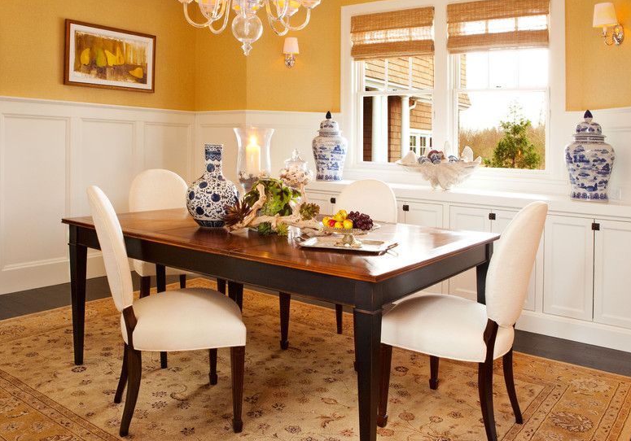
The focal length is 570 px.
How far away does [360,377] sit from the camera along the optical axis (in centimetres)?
190

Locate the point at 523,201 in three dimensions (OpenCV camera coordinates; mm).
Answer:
(1374, -127, 3789)

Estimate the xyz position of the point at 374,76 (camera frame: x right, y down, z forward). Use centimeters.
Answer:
(53, -132, 520)

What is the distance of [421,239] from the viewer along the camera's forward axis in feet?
8.34

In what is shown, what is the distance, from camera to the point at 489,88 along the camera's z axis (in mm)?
4569

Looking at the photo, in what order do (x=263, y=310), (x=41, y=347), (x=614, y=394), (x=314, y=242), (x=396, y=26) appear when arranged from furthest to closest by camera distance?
1. (x=396, y=26)
2. (x=263, y=310)
3. (x=41, y=347)
4. (x=614, y=394)
5. (x=314, y=242)

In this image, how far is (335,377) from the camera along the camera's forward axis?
293 cm

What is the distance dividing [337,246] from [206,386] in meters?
1.08

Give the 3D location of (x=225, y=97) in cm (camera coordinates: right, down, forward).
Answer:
(-87, -120, 553)

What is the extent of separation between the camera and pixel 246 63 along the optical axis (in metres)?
5.34

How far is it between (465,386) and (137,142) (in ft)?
12.4

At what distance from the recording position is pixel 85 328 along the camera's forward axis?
361cm

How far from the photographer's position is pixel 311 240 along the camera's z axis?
239cm

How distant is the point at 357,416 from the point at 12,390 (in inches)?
63.9

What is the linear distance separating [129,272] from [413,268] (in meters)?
1.14

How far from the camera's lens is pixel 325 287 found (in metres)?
1.96

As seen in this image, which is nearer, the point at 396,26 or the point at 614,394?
the point at 614,394

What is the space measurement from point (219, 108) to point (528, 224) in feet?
13.3

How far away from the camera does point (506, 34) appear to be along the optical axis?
14.3 ft

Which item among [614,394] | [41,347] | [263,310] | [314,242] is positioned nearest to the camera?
[314,242]

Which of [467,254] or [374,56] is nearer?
[467,254]

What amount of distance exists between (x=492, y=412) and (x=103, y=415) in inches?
63.7
